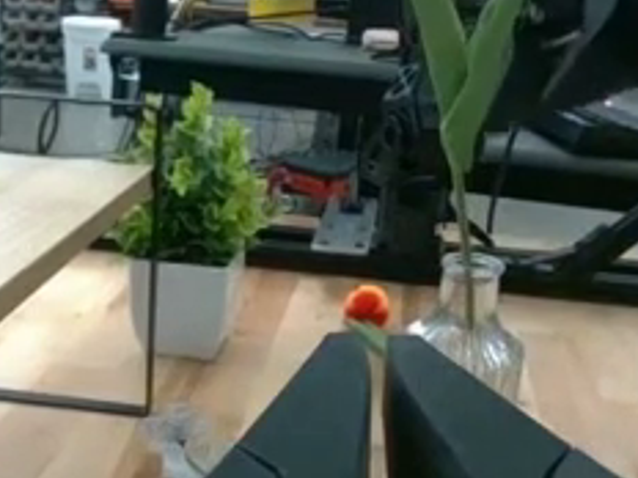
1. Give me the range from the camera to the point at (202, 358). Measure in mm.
624
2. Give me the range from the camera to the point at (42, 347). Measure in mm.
610
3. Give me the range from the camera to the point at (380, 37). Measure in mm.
1541
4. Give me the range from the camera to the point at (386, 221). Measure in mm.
813
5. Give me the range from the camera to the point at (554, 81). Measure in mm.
469
